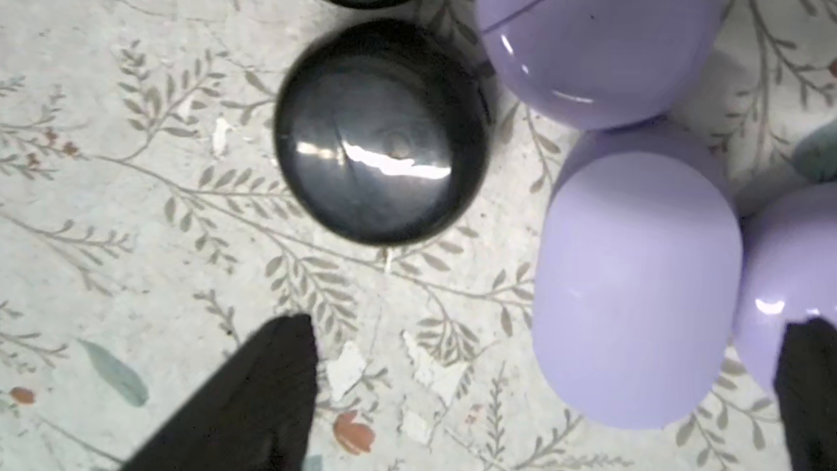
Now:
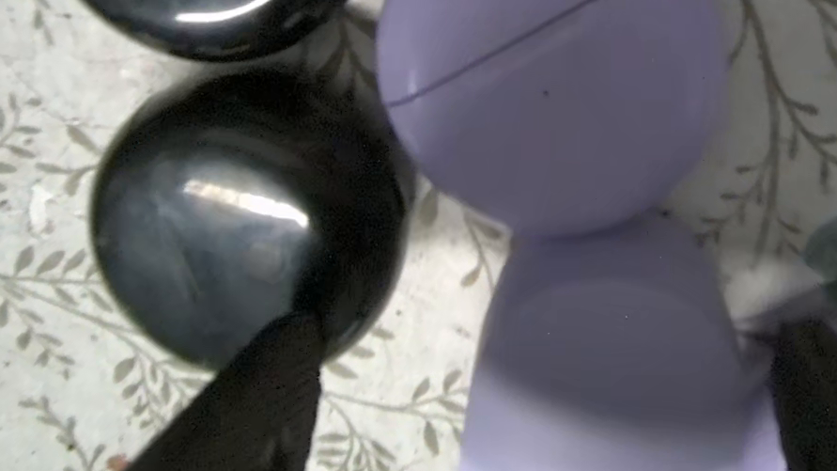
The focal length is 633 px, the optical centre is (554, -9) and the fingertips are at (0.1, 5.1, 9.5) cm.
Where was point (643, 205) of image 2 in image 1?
[666, 102]
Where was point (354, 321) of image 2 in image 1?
[452, 210]
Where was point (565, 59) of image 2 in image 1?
out of view
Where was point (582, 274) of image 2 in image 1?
[624, 149]
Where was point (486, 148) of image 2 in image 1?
[551, 55]
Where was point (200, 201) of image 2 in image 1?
[352, 104]
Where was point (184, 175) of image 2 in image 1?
[342, 86]
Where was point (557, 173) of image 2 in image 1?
[601, 76]
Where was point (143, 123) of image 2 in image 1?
[311, 55]
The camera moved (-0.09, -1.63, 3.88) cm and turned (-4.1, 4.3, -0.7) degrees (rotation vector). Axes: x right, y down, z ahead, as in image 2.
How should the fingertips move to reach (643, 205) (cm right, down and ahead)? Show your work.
In image 1: (666, 102)
Lens distortion: small
Corrected for the turn = (666, 102) rotated by (4.1, -4.3, 0.7) degrees = (616, 56)
Parallax in y = 56 - 205 = -149 px
Pixels from centre = 56 - (-9) = 65 px
Depth = (focal length × move down - pixels from centre × move ahead) / parallax = (633 × (-1.63) - 65 × 3.88) / (-149) = (-1031.79 - 252.2) / (-149) = -1283.99 / (-149) = 8.6 cm
Right of the camera ≈ 1.2 cm
Down from the camera ≈ 2.7 cm
From the fingertips = (right, down, depth) - fingertips = (1.2, 2.7, 8.6) - (0.1, 5.1, 9.5) = (1.1, -2.4, -0.9) cm
Between the fingers? no
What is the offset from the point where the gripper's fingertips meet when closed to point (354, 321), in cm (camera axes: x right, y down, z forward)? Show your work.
In image 1: (452, 210)
Lens distortion: small
Corrected for the turn = (452, 210) rotated by (4.1, -4.3, 0.7) degrees = (403, 162)
Parallax in y = 162 - 321 = -159 px
Pixels from centre = 162 - (-9) = 171 px
Depth = (focal length × move down - pixels from centre × move ahead) / parallax = (633 × (-1.63) - 171 × 3.88) / (-159) = (-1031.79 - 663.48) / (-159) = -1695.27 / (-159) = 10.7 cm
Right of the camera ≈ -3.3 cm
Down from the camera ≈ 5.2 cm
From the fingertips = (right, down, depth) - fingertips = (-3.3, 5.2, 10.7) - (0.1, 5.1, 9.5) = (-3.4, 0.1, 1.2) cm
Between the fingers? maybe
